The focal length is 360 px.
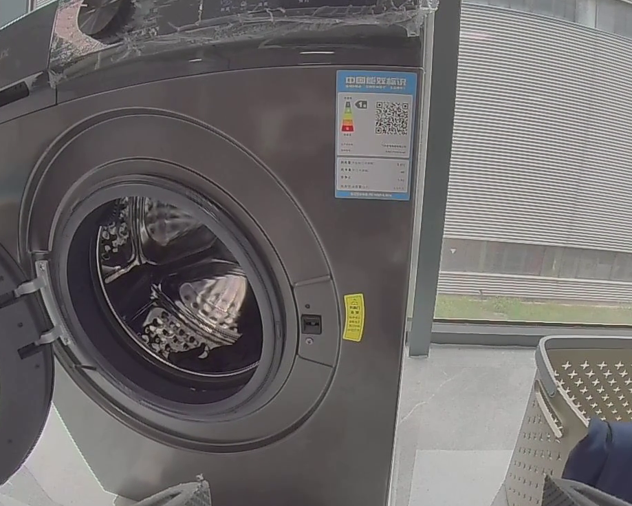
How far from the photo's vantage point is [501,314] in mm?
1164

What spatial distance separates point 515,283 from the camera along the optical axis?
1.122 m

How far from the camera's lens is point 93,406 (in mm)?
511

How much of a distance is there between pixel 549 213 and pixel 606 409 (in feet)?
2.279

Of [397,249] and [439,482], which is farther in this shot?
[439,482]

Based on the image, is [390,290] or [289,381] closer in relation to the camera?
[390,290]

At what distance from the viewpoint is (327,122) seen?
305 millimetres

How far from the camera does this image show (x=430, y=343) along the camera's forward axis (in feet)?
3.756

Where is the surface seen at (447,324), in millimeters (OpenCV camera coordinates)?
(454, 244, 1165)

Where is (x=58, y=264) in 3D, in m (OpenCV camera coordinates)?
(-0.340, 0.005, 0.425)

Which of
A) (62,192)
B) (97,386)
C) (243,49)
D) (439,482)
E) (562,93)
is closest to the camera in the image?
(243,49)

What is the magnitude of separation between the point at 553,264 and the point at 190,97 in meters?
1.217

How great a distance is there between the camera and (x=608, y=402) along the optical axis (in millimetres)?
532

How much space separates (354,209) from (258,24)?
18.2 centimetres

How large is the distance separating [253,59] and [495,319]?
1.193 metres

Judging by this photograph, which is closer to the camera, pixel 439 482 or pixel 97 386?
pixel 97 386

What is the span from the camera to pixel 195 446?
491 mm

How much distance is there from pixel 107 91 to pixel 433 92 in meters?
0.761

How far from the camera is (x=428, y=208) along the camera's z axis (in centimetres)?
94.8

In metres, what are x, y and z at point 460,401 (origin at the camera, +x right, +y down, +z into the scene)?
(0.395, 0.406, 0.875)

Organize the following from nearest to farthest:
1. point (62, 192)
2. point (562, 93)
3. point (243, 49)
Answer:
point (243, 49)
point (62, 192)
point (562, 93)

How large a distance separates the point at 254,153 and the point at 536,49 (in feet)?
3.414

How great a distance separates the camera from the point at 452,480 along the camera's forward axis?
2.080 feet
